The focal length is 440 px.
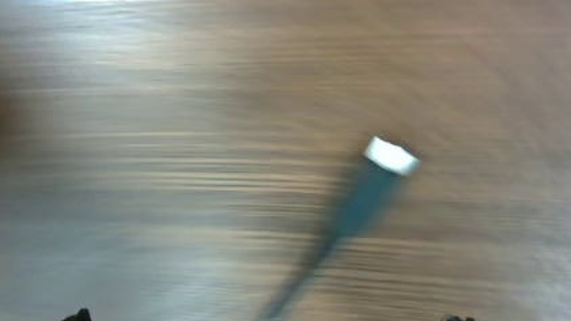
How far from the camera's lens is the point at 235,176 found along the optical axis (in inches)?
5.40

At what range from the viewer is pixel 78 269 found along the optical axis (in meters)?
0.159

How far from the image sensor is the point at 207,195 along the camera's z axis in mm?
141

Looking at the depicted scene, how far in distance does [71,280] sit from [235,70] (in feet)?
0.343

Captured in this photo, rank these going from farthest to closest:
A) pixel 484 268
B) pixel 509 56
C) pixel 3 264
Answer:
1. pixel 3 264
2. pixel 484 268
3. pixel 509 56

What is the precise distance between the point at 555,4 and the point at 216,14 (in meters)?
0.084

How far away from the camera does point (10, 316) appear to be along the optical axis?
17.4 centimetres

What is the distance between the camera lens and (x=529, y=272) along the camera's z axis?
134 mm

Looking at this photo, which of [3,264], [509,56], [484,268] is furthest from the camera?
[3,264]

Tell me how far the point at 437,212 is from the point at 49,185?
12.8 centimetres

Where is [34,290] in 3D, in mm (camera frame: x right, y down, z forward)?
(-99, 51, 167)

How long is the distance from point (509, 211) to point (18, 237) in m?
0.167

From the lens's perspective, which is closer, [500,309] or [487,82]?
[487,82]

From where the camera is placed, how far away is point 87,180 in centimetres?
14.5

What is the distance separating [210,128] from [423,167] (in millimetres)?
63

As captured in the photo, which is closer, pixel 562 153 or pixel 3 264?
pixel 562 153

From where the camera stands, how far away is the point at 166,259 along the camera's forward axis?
15.2 centimetres

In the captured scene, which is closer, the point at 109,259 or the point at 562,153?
the point at 562,153

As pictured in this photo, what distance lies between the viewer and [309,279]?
0.146 metres

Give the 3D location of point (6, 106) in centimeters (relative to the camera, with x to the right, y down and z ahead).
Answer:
(-9.2, -1.8, 14.1)

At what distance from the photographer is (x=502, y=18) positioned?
112mm

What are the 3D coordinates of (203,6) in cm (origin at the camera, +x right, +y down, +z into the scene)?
(-2.3, -4.2, 12.1)

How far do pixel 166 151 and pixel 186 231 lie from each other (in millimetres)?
29
